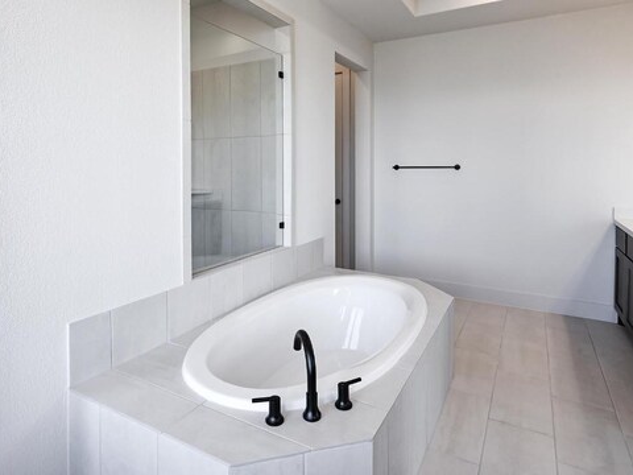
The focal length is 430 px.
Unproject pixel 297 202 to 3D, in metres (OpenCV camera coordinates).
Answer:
(-0.12, -0.22, 2.70)

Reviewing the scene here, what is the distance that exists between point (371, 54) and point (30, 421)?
12.0ft

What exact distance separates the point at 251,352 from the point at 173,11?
146cm

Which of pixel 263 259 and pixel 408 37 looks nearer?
pixel 263 259

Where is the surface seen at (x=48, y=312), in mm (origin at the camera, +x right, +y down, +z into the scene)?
(-811, 226, 1334)

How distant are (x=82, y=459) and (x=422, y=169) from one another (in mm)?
3271

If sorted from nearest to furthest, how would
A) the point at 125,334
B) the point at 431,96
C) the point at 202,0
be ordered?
the point at 125,334
the point at 202,0
the point at 431,96

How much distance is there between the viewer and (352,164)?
412 centimetres

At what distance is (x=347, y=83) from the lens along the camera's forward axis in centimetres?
415

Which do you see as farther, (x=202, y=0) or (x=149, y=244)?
(x=202, y=0)

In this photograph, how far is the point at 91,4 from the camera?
1.42 metres

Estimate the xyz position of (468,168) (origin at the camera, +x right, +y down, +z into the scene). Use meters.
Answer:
(1.30, -0.59, 3.64)

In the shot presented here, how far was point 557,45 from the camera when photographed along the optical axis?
320cm

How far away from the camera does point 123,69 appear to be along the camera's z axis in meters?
1.53

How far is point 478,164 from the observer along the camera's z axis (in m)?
3.60

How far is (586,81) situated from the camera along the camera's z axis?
10.3 feet

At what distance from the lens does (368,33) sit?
365cm

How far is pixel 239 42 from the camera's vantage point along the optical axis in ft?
7.81

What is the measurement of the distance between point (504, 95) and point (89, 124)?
3118mm

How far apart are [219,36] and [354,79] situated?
197 centimetres

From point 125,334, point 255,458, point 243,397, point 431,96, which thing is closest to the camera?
point 255,458

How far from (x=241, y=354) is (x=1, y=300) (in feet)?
3.06

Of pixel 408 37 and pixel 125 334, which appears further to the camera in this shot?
pixel 408 37
